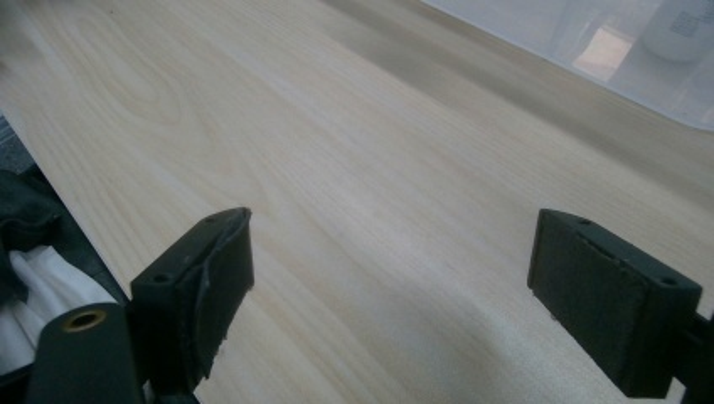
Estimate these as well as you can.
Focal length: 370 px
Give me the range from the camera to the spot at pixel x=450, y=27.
Approx. 20.3 centimetres.
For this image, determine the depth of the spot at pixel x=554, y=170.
Approx. 15.4 centimetres.
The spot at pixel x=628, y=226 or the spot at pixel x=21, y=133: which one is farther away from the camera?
The spot at pixel x=21, y=133.
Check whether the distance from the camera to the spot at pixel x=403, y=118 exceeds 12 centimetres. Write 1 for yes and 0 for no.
1
